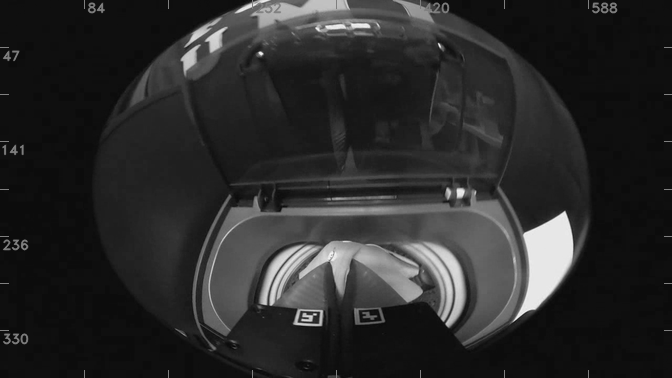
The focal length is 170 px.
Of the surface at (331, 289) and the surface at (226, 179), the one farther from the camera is the surface at (226, 179).
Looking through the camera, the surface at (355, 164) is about 193 mm away.
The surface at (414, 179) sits 198 mm from the camera.
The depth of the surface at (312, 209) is 199 mm.
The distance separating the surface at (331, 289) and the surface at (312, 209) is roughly 119 mm.
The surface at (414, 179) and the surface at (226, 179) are 269 mm apart.
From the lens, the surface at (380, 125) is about 161 mm away.
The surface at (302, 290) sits 93 mm from the camera.
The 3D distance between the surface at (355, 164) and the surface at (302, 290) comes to 157 mm.
